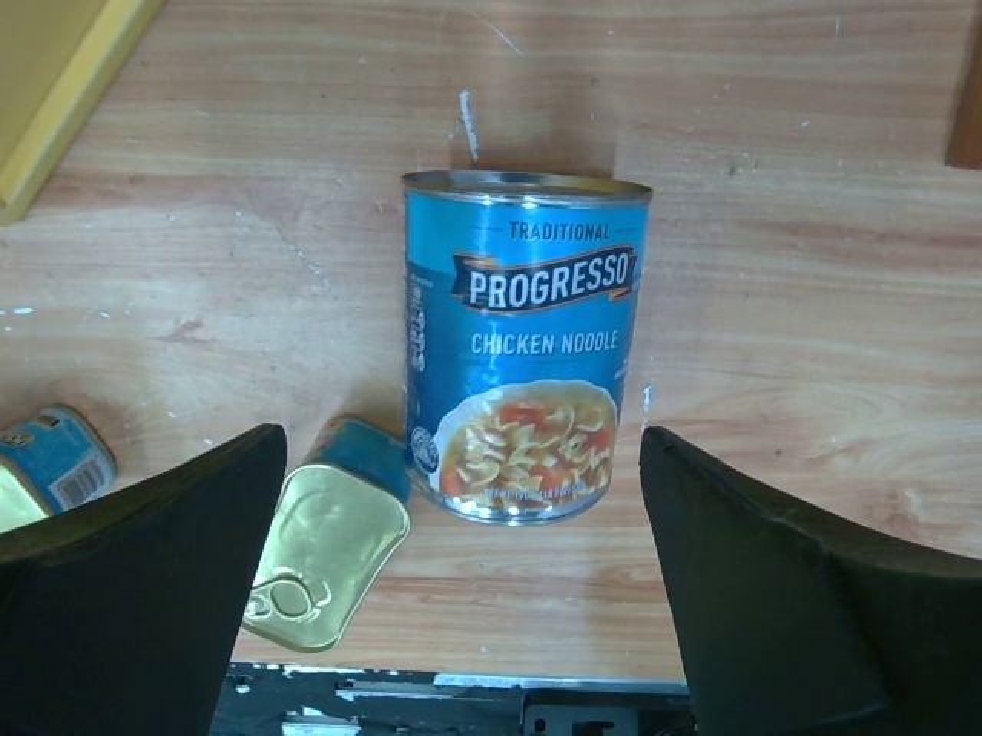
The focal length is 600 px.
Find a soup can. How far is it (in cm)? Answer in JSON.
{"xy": [523, 261], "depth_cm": 17.2}
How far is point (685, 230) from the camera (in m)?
0.250
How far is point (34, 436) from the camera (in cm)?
26.5
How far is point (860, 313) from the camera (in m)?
0.261
